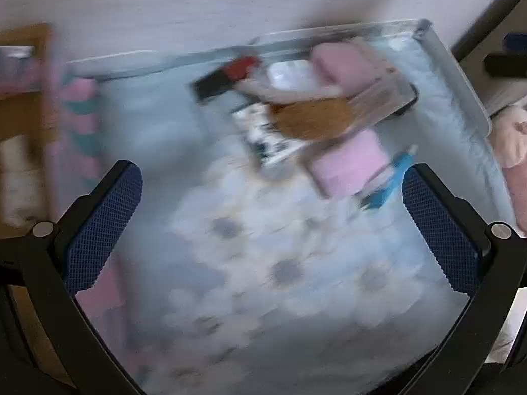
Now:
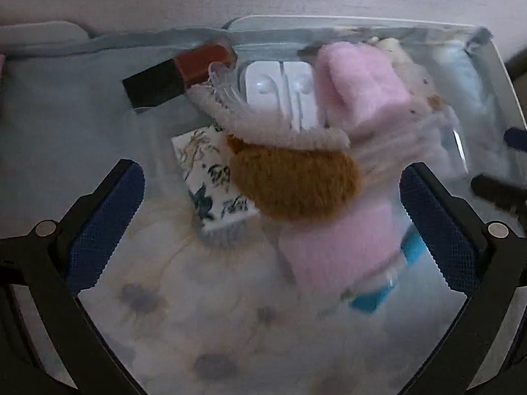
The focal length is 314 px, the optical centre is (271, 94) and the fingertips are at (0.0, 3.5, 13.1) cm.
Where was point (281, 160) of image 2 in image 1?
[304, 108]
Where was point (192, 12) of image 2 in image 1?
[229, 35]
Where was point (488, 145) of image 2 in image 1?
[440, 99]
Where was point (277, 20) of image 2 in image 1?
[284, 35]
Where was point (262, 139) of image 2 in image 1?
[291, 99]
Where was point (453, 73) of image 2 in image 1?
[407, 55]
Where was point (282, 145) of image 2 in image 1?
[303, 99]
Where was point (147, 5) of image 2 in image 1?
[197, 34]
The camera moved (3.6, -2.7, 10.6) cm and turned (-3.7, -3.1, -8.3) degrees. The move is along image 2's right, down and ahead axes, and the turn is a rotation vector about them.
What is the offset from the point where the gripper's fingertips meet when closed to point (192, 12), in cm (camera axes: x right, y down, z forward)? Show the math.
In image 1: (229, 35)
Lens distortion: small
Corrected for the turn = (229, 35) rotated by (3.7, 3.1, 8.3) degrees = (256, 10)
Shift in x = 256 − 192 = 64 px
Pixels from centre = 256 − 271 = -15 px
Depth = (focal length × move right − pixels from centre × move ahead) / shift = (314 × 3.6 − (-15) × 10.6) / 64 = (1130.4 − (-159)) / 64 = 1289.4 / 64 = 20.1 cm
Right of the camera ≈ -5.3 cm
Down from the camera ≈ -5.5 cm
Offset = (right, down, depth) − fingertips = (-5.3, -5.5, 20.1) − (0.0, 3.5, 13.1) = (-5.3, -9.0, 7.0) cm
Between the fingers? no
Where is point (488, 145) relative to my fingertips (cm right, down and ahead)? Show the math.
In image 1: (440, 99)
Lens distortion: too large to triangulate
Depth by eye ≈ 22.7 cm
Right of the camera ≈ 19.4 cm
Down from the camera ≈ 4.6 cm
Offset = (right, down, depth) − fingertips = (19.4, 4.6, 22.7) − (0.0, 3.5, 13.1) = (19.4, 1.1, 9.6) cm
Between the fingers? no
